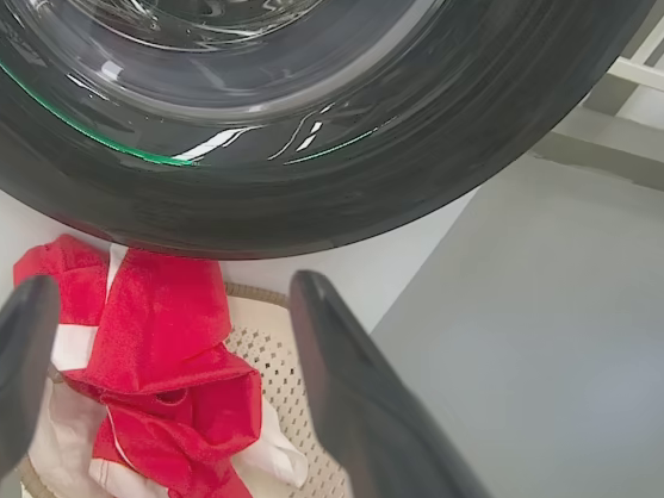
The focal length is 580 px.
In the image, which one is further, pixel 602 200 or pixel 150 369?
pixel 602 200

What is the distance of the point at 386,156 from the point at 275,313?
0.220 m

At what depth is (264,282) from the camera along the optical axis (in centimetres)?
58.8

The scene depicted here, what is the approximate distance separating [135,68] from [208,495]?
0.360 metres

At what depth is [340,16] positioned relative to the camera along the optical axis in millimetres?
441

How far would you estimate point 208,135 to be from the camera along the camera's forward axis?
0.424 m

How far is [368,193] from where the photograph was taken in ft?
1.429

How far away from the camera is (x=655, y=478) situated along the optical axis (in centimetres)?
88.7

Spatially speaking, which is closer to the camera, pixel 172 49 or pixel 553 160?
pixel 172 49

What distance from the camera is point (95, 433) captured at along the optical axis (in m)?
0.479

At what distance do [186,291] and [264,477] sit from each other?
0.641ft

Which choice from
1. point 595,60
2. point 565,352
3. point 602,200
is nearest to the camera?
point 595,60

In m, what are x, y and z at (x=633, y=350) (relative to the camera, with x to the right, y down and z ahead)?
(0.486, 0.168, 1.107)

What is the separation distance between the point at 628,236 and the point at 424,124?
1188 mm

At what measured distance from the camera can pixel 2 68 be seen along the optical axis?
347 millimetres

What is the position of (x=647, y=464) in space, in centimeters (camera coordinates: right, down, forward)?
(41.4, 28.9, 90.1)

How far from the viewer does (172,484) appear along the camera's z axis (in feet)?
1.504

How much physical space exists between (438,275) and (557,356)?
0.207 metres

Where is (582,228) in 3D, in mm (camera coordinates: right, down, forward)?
(522, -46, 1408)

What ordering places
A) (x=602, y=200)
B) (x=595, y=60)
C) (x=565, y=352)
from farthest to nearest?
(x=602, y=200)
(x=565, y=352)
(x=595, y=60)

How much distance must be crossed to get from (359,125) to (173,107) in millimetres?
137

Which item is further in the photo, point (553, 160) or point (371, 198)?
point (553, 160)

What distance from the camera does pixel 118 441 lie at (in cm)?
46.5
